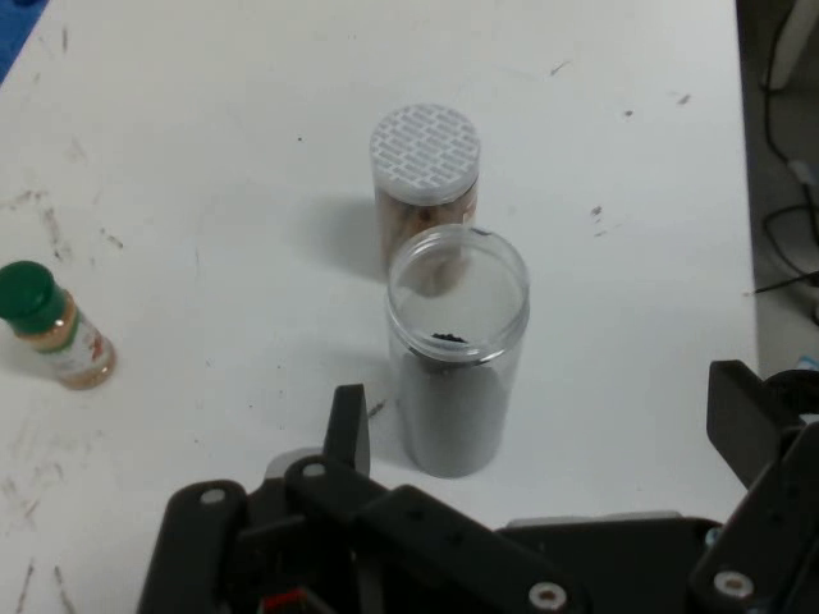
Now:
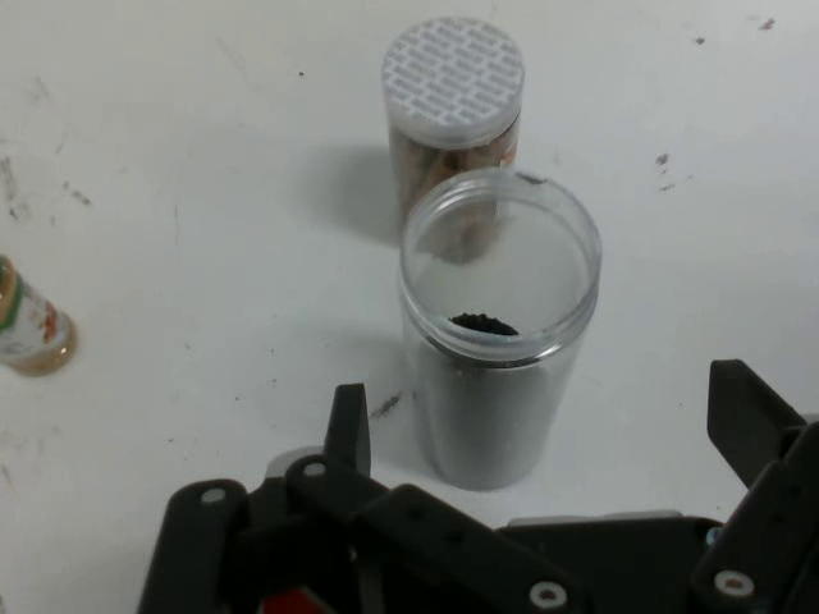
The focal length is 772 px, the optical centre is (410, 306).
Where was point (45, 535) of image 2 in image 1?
[93, 519]
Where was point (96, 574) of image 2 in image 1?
[137, 550]
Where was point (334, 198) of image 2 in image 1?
[328, 242]
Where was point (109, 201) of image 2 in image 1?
[139, 245]
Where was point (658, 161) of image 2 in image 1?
[593, 212]
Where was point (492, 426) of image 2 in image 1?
[456, 416]
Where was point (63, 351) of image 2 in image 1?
[104, 369]
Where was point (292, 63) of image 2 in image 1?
[291, 129]
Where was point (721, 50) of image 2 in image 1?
[645, 121]
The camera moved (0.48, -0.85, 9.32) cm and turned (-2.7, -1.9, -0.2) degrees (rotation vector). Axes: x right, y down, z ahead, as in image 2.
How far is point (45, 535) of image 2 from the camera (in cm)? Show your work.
In image 1: (93, 519)
Lens distortion: small
Corrected for the turn = (93, 519) rotated by (2.7, 1.9, 0.2) degrees = (125, 477)
Parallax in x = 125 - 45 = 80 px
Pixels from centre = 125 - 410 = -285 px
Depth = (focal length * move right - pixels from centre * move ahead) / parallax = (772 * 0.48 - (-285) * 9.32) / 80 = (370.56 - (-2656.2)) / 80 = 3026.76 / 80 = 37.8 cm
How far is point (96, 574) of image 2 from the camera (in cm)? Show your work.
In image 1: (137, 550)
Lens distortion: small
Corrected for the turn = (137, 550) rotated by (2.7, 1.9, 0.2) degrees = (168, 507)
Parallax in x = 168 - 96 = 72 px
Pixels from centre = 168 - 410 = -242 px
Depth = (focal length * move right - pixels from centre * move ahead) / parallax = (772 * 0.48 - (-242) * 9.32) / 72 = (370.56 - (-2255.44)) / 72 = 2626 / 72 = 36.5 cm
